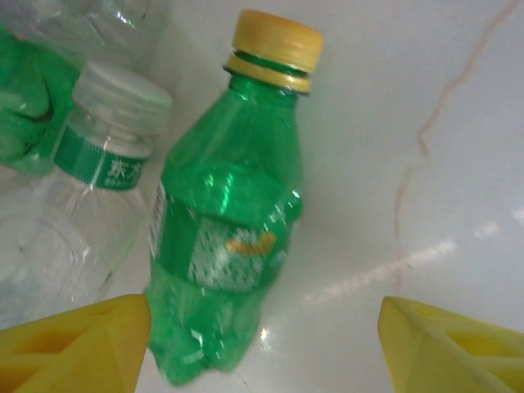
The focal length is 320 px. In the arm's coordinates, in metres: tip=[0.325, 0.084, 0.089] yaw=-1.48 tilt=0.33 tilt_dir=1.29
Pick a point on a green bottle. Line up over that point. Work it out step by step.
Green bottle: pixel (225, 246)
Going straight down, the gripper lands at: (310, 215)
Offset right in the picture ~ -0.019 m
Offset up in the picture ~ 0.009 m, after correcting for the viewing angle (in raw pixels, the point is below the landing spot)
Picture right, in the arm's axes = (cos(yaw), sin(yaw)) = (cos(-1.48), sin(-1.48)) = (0.091, -0.996)
Picture up, in the arm's axes = (-sin(yaw), cos(yaw)) = (0.996, 0.091)
Move = offset right * picture right + offset up * picture up = -0.019 * (0.091, -0.996) + 0.009 * (0.996, 0.091) = (0.007, 0.020) m
Goal = tip + move = (0.325, 0.084) + (0.007, 0.020) = (0.332, 0.104) m
Distance to move = sqrt(0.007**2 + 0.020**2) = 0.021 m
Lined up to begin with (within 0.02 m)? 0.021 >= 0.02, so no
